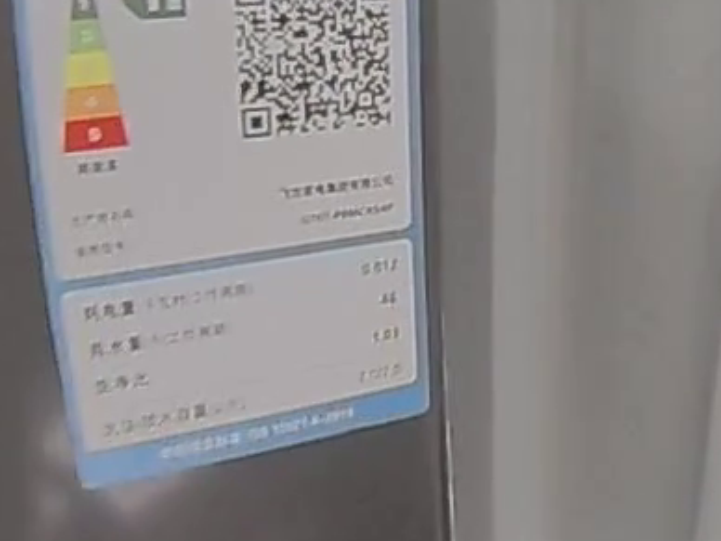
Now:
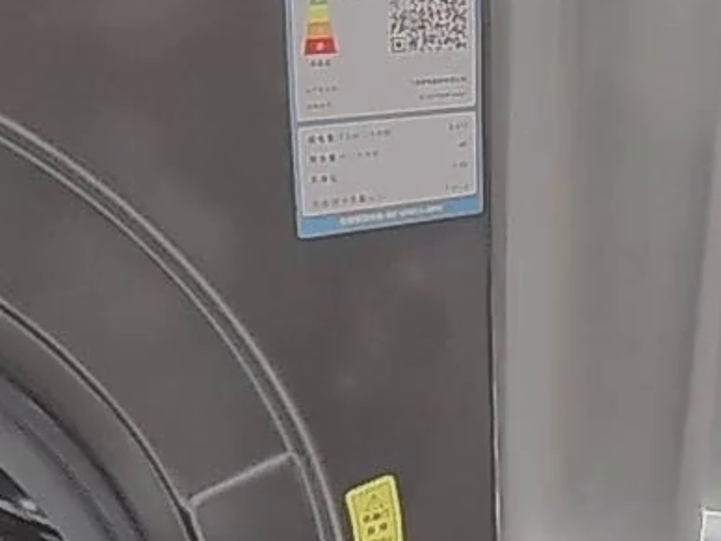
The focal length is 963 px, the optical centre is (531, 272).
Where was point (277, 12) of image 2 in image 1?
[7, 69]
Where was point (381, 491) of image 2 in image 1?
out of view
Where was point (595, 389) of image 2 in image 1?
[596, 460]
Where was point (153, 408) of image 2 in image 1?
out of view
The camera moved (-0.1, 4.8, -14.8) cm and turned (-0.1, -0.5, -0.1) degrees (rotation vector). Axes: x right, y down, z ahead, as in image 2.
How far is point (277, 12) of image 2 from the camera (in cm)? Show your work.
Same point in image 1: (7, 69)
Lens distortion: too large to triangulate
Depth by eye ≈ 28.0 cm
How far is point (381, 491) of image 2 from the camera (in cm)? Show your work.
Same point in image 1: out of view, so can't triangulate
Depth by eye ≈ 34.6 cm
